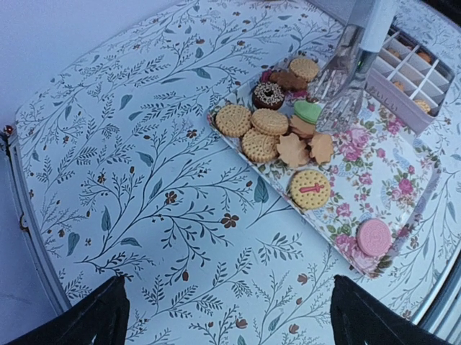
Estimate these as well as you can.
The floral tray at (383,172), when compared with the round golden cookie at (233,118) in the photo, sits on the right.
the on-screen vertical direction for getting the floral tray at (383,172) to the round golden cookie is up
